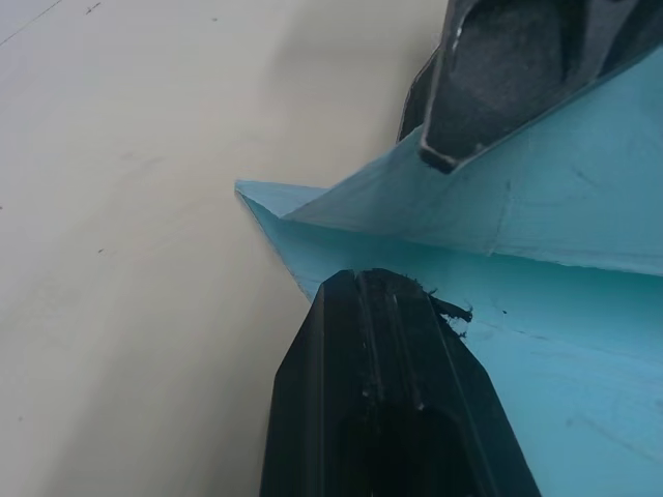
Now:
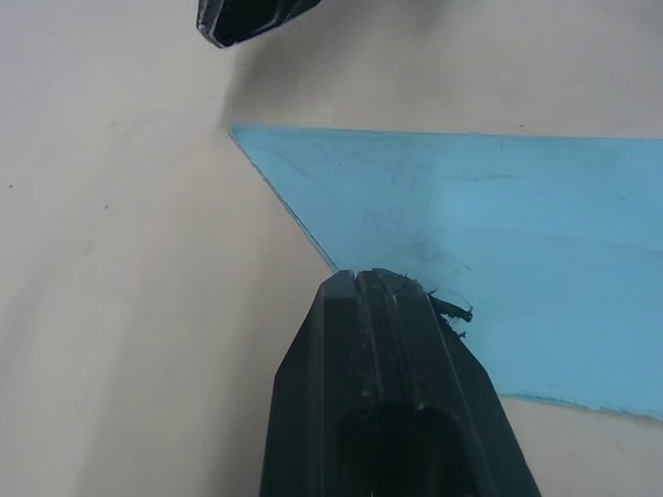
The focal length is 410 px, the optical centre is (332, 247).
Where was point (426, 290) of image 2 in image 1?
moved
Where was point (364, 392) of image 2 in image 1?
on the gripper
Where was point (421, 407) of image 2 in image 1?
on the gripper
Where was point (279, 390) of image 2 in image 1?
on the gripper
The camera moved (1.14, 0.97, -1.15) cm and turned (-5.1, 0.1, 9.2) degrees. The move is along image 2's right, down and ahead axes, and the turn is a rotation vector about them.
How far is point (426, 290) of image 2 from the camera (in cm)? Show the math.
Match in image 1: it moved, so can't triangulate
Depth ≈ 9.4 cm
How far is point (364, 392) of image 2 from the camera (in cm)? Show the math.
Match in image 1: it moves with the camera, so can't triangulate
Depth ≈ 5.6 cm
